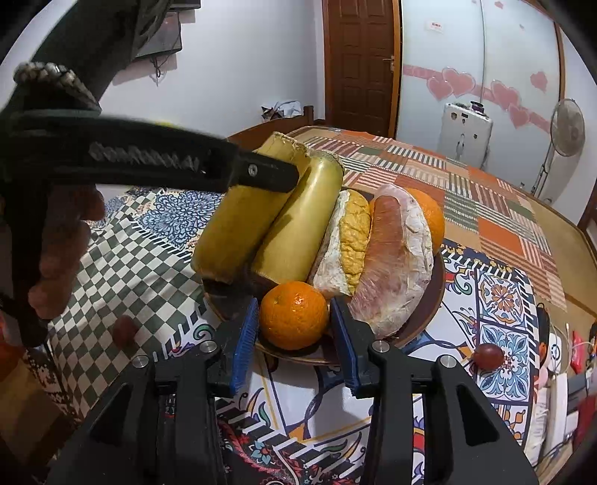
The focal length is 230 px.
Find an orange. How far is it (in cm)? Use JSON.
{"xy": [293, 312], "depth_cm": 10.6}
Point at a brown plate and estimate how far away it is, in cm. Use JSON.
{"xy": [227, 300], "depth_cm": 14.6}
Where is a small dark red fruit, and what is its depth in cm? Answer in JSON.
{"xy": [125, 327], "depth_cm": 13.5}
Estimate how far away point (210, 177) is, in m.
0.06
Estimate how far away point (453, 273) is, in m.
0.17
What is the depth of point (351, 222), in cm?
13.9
